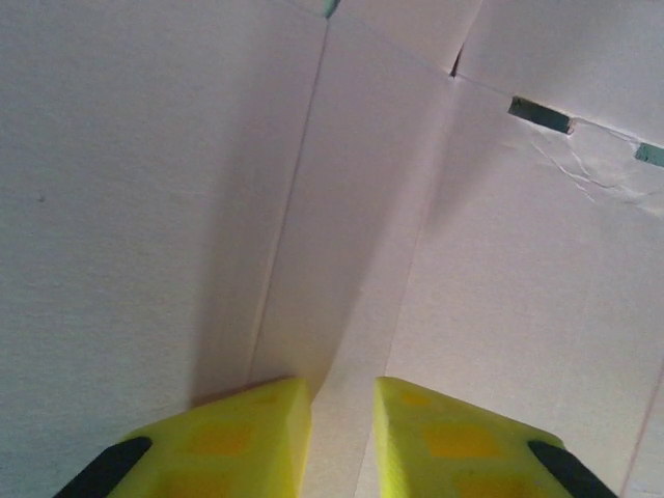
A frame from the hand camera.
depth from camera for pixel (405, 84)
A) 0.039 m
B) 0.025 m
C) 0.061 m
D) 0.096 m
D

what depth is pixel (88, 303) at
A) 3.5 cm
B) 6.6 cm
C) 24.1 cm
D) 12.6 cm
B

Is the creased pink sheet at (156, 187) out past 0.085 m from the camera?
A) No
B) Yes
A

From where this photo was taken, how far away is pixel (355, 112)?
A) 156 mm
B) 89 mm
B

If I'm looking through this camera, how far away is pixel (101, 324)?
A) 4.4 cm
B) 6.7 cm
B

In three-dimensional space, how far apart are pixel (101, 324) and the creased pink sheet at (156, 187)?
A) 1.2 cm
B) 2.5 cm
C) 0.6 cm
B

